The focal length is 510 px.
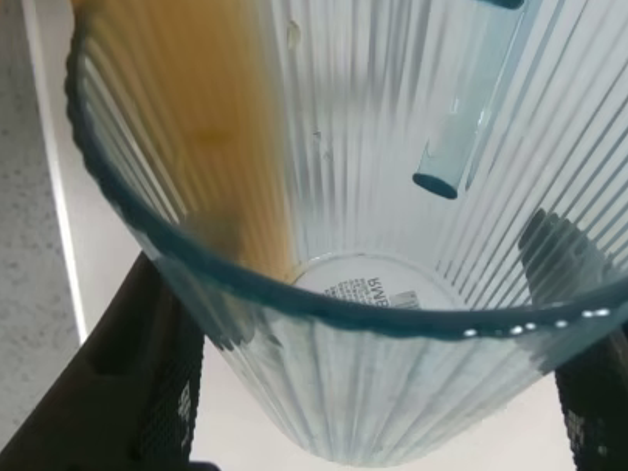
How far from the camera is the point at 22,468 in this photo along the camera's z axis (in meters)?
0.064

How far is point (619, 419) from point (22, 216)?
0.244 meters

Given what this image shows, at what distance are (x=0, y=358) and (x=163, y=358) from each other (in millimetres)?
216

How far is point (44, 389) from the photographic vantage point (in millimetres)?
291

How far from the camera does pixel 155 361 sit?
0.080 m

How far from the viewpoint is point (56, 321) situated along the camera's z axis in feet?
0.917

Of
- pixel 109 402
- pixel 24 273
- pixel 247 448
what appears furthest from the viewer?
pixel 247 448

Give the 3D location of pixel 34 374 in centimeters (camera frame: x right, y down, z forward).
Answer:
(-15.3, 7.6, 27.7)

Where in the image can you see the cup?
(459, 195)

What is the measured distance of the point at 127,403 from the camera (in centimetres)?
7.2

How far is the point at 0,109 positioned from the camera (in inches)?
8.21

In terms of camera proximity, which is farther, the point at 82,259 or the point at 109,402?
the point at 82,259

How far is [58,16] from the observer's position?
0.207m

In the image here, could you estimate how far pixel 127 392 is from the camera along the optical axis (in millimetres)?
74

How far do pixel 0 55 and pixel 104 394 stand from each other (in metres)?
0.184

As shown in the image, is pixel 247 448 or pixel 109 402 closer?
pixel 109 402

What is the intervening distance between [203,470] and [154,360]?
0.022m

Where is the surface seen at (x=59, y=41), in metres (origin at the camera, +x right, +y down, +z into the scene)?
(-0.105, -0.081, 0.213)
